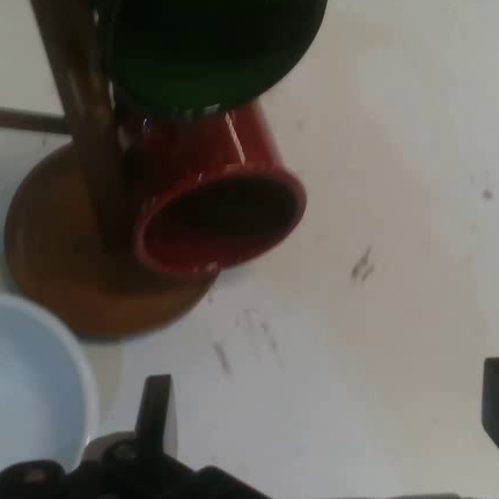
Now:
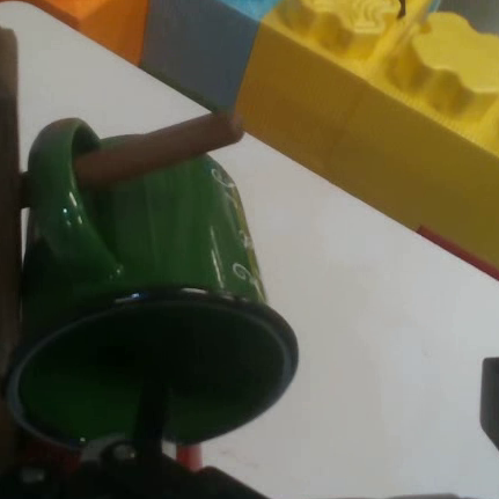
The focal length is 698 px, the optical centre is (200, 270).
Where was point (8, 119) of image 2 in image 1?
out of view
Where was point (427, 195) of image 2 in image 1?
out of view
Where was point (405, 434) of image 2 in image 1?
[461, 112]
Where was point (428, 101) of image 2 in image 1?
out of view
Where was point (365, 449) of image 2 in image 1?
[426, 135]
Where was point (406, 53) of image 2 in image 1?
out of view
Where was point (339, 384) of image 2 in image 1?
[389, 89]
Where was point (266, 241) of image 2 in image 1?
out of view
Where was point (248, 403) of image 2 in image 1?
[299, 41]
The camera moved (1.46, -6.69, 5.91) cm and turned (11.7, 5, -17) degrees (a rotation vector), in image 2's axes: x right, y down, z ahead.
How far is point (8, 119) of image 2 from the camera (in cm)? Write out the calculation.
Match in image 1: out of view, so can't triangulate
Depth ≈ 15.4 cm
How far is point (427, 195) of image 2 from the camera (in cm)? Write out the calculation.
Match in image 1: out of view, so can't triangulate
Depth ≈ 89.1 cm
